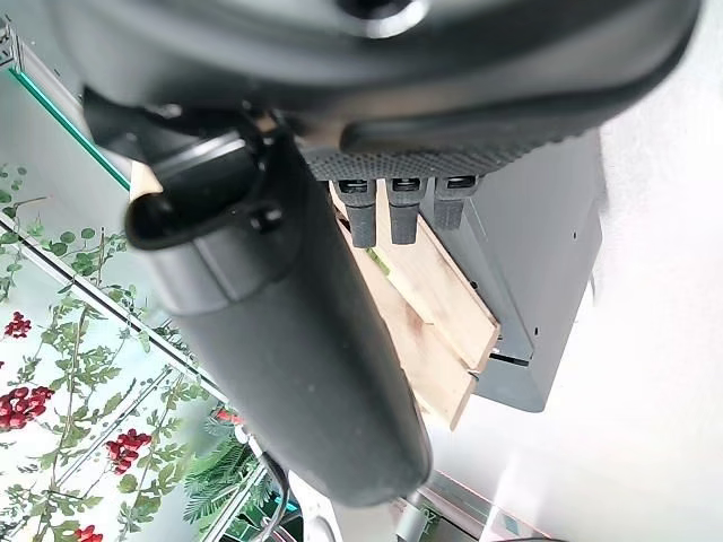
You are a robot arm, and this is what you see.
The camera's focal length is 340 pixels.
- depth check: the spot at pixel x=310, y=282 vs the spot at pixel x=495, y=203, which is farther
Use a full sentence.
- For the spot at pixel x=310, y=282 versus the spot at pixel x=495, y=203, the deeper object is the spot at pixel x=495, y=203.
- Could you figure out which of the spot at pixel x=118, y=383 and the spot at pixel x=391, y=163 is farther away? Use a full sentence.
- Of the spot at pixel x=118, y=383 and the spot at pixel x=391, y=163, the one sitting further away is the spot at pixel x=118, y=383.
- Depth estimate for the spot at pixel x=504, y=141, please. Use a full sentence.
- The scene depth at the spot at pixel x=504, y=141 is 6.3 centimeters.
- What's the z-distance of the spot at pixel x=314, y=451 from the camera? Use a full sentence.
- The camera sees the spot at pixel x=314, y=451 at a depth of 7.9 centimeters.
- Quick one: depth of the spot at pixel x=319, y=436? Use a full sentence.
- The spot at pixel x=319, y=436 appears at a camera distance of 7.7 centimeters.
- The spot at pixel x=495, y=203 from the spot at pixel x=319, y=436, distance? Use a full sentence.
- A straight line from the spot at pixel x=495, y=203 to the spot at pixel x=319, y=436 would be 38.0 centimeters long.
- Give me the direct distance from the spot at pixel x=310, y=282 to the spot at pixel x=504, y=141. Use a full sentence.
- As the crow flies, the spot at pixel x=310, y=282 to the spot at pixel x=504, y=141 is 4.5 centimeters.
